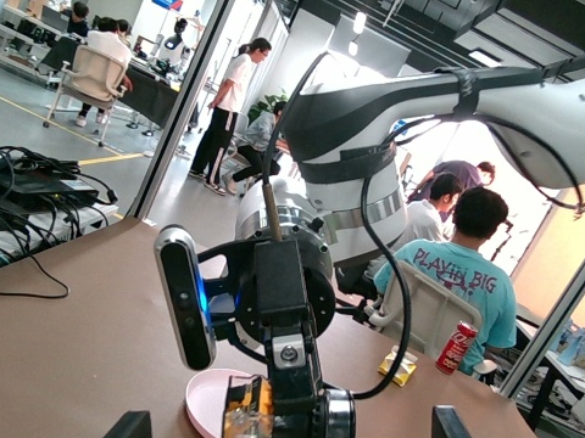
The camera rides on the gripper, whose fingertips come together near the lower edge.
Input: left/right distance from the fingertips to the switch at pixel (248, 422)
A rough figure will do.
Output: left by 5 centimeters
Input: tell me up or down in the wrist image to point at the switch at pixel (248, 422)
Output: down
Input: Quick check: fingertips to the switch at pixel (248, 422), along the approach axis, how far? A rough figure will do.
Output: 20 centimeters
